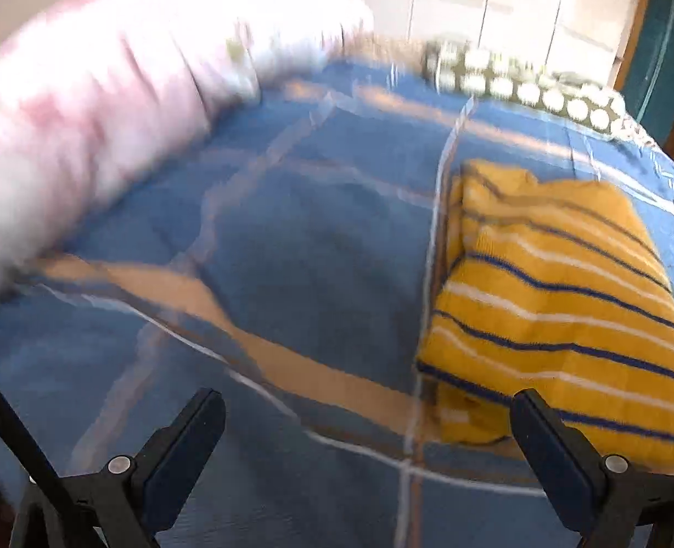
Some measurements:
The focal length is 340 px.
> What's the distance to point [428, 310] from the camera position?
Depth: 214 mm.
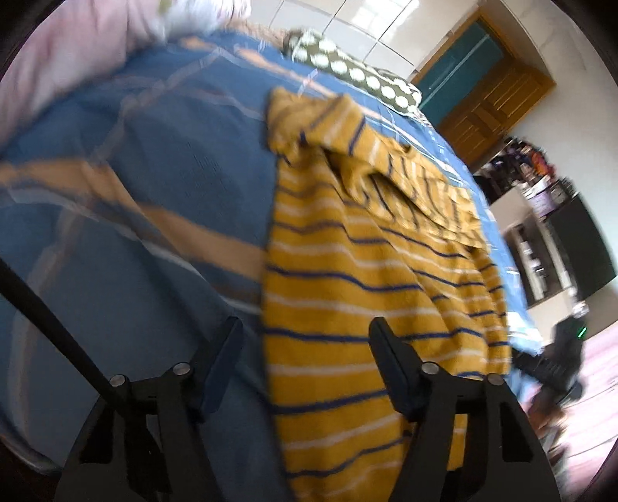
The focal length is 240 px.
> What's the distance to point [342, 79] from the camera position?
Depth: 455 mm.
